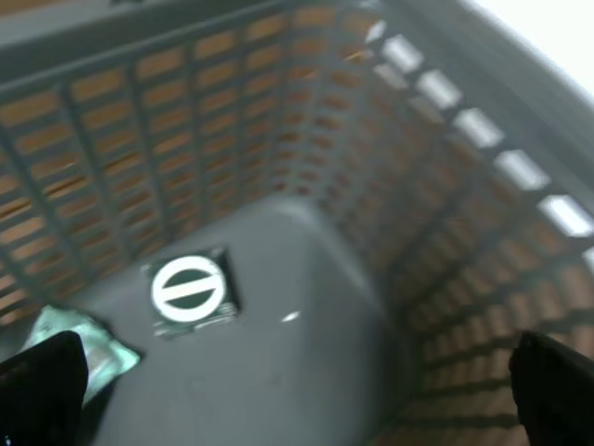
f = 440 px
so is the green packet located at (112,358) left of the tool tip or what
Yes.
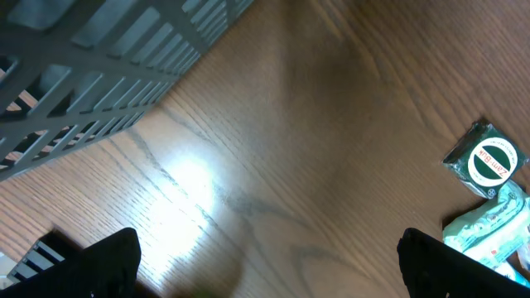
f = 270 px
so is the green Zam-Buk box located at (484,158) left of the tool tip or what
No.
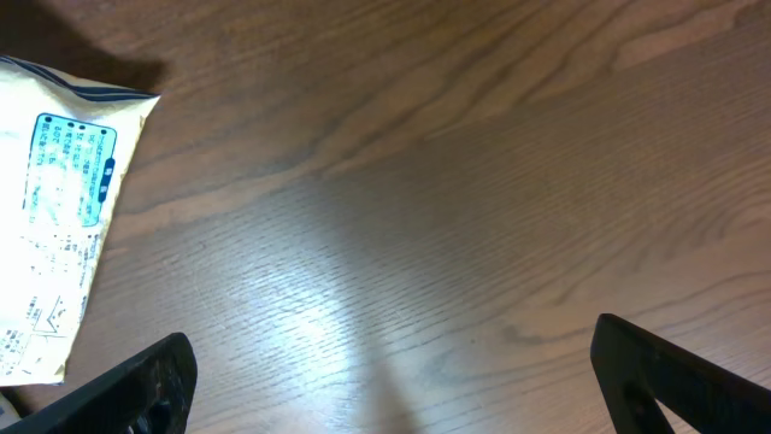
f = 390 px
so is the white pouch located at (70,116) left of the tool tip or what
Yes.
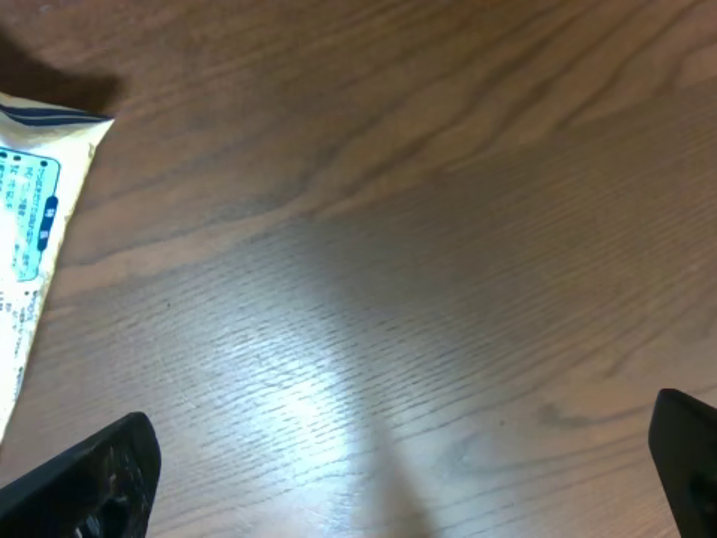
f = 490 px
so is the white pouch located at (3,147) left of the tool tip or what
Yes.
